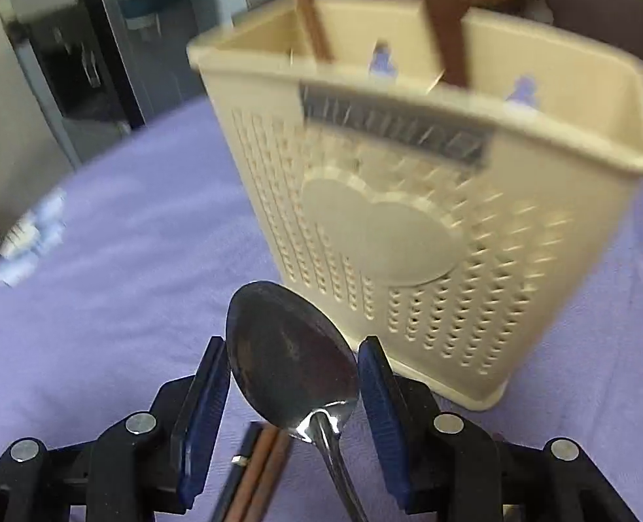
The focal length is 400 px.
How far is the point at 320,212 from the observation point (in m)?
0.135

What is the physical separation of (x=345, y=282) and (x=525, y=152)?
10.0 centimetres

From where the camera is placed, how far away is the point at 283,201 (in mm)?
145

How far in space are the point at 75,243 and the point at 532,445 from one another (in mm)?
349

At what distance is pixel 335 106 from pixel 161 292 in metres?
0.197

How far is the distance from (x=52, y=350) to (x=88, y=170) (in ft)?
0.663

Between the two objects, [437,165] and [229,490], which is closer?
[437,165]

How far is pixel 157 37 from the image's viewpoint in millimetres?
673

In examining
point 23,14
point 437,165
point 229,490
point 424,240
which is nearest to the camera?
point 437,165

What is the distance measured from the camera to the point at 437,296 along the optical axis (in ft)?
0.439

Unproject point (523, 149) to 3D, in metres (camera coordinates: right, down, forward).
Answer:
(0.042, -0.022, 0.073)

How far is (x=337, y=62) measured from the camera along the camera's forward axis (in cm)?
15.8

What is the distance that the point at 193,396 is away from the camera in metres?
0.087

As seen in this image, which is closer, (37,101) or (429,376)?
(429,376)

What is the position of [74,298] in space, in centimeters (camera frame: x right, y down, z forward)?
(-17.9, 2.9, 25.3)

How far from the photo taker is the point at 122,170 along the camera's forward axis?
34.3 centimetres

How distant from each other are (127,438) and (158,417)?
0.037ft

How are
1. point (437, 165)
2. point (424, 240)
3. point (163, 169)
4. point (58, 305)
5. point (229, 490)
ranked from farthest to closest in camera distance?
point (163, 169) → point (58, 305) → point (229, 490) → point (424, 240) → point (437, 165)

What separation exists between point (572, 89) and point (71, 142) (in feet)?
3.720

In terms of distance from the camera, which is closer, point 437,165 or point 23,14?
point 437,165

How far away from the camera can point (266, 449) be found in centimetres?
17.6

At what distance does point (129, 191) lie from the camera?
1.054 feet

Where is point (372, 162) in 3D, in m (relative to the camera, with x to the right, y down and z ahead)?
(0.014, -0.026, 0.103)
